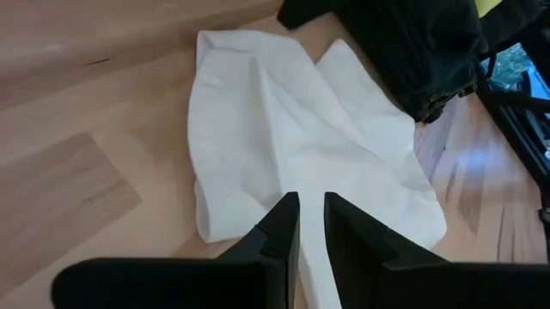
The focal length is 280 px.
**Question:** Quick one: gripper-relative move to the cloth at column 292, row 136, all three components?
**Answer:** 0.0 inches left / 0.2 inches up / 3.4 inches forward.

